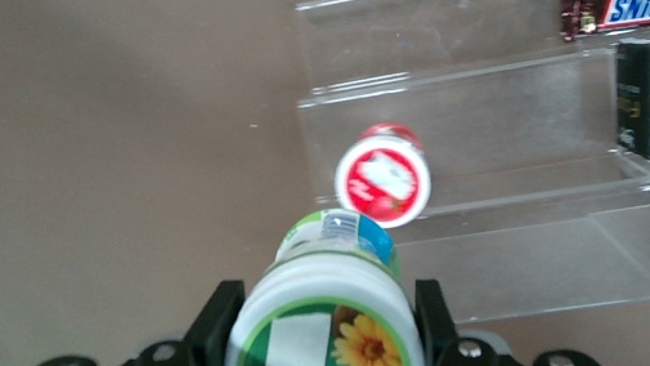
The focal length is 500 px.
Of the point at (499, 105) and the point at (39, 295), the point at (499, 105) is higher.
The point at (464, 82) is 8.8 centimeters above the tabletop.
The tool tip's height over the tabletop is 31.6 centimeters.
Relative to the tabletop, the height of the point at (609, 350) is 0.0 centimeters.
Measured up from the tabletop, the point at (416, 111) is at 8.7 centimeters.
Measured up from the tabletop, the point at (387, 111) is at 8.7 centimeters.
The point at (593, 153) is 8.7 centimeters above the tabletop.
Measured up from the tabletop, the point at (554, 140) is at 8.6 centimeters.
